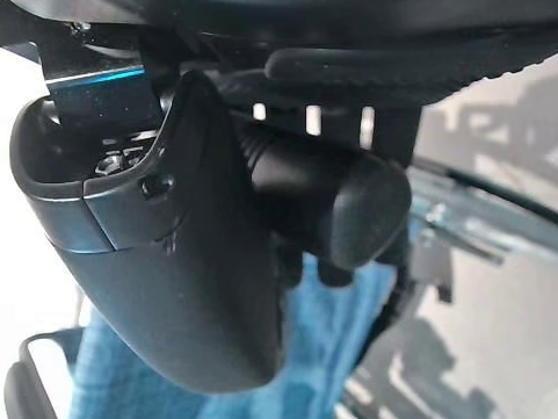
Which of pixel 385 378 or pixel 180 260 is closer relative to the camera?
pixel 180 260

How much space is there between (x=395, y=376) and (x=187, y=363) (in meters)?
0.908

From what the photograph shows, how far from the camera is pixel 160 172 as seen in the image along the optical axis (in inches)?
2.15

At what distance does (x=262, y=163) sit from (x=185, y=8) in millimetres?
43

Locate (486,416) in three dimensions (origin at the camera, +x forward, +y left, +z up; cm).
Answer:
(69.1, -43.0, -42.8)

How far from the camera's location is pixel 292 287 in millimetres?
104

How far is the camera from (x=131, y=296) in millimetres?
65

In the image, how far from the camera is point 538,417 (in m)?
0.632

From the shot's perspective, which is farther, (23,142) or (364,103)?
(364,103)

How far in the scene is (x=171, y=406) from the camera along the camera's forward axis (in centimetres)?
19.3

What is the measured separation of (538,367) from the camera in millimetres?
648

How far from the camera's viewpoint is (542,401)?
24.99 inches

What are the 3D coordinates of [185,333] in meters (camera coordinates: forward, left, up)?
(0.071, 0.019, -0.025)

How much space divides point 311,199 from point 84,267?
46mm

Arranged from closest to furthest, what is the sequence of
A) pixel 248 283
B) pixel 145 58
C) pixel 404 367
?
pixel 145 58
pixel 248 283
pixel 404 367

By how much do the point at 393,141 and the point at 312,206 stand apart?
0.051 meters

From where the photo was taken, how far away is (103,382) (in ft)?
0.556

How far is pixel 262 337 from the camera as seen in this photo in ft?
0.266

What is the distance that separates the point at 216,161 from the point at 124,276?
2.6cm

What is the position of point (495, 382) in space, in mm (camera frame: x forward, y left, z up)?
(693, -450, -359)

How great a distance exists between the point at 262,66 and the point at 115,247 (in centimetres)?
4.2

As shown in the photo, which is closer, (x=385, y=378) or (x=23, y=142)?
(x=23, y=142)

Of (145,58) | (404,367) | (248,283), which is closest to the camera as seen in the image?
(145,58)
